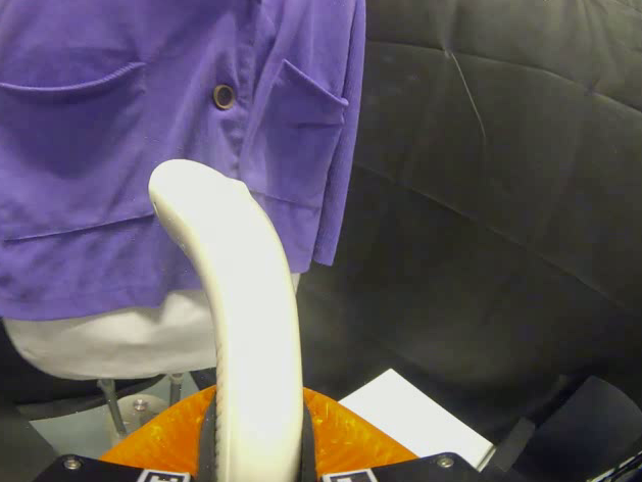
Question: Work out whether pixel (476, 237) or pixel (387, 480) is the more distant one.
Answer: pixel (476, 237)

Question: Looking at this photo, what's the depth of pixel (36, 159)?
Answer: ~10.6 cm

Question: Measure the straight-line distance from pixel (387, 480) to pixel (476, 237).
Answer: ~53.9 cm

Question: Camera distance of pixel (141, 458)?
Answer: ~7.0 cm

